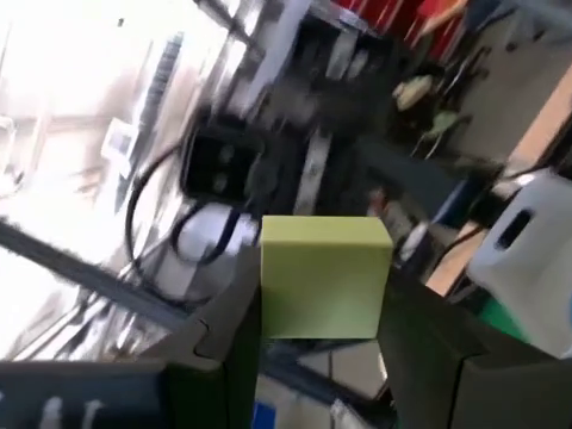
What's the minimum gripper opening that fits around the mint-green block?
~0.030 m
